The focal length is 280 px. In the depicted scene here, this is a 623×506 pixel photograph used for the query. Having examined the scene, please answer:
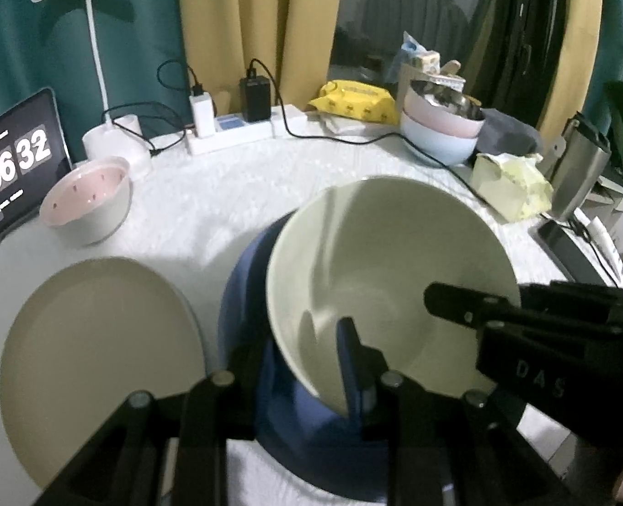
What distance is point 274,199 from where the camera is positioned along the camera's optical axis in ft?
0.991

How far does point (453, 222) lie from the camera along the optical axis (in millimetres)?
141

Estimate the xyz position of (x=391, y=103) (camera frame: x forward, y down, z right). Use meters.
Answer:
(0.399, -0.243, 0.131)

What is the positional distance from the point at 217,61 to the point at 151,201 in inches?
9.34

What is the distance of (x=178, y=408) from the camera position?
0.067 metres

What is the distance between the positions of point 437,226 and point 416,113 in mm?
245

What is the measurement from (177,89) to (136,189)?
0.188 m

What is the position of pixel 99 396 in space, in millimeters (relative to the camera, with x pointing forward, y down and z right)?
(139, 104, -153)

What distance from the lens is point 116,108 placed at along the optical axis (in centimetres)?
28.4

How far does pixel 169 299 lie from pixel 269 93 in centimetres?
32.6

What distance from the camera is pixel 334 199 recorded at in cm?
14.4

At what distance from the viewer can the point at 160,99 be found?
14.26 inches

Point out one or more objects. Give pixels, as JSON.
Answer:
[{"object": "tablet clock", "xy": [6, 169]}]

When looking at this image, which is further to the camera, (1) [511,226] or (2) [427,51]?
(2) [427,51]

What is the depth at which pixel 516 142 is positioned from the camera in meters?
0.368

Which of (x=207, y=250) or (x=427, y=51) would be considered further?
(x=427, y=51)

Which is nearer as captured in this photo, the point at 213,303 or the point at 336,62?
the point at 213,303

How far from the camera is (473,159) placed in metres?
0.364
